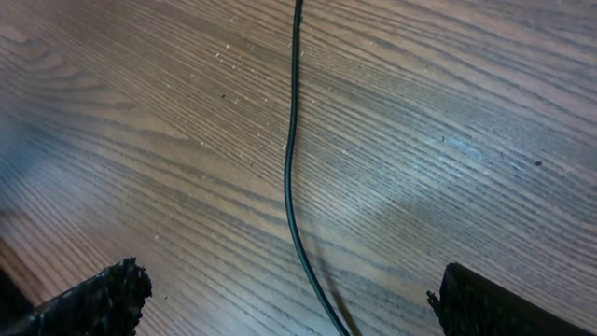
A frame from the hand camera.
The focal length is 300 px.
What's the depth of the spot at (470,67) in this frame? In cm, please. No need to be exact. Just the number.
18
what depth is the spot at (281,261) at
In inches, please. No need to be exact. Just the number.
8
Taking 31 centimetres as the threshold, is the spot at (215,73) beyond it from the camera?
No
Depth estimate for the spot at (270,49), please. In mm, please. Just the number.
229
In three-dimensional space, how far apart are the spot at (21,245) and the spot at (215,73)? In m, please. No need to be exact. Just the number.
0.25
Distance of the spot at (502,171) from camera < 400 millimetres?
Yes
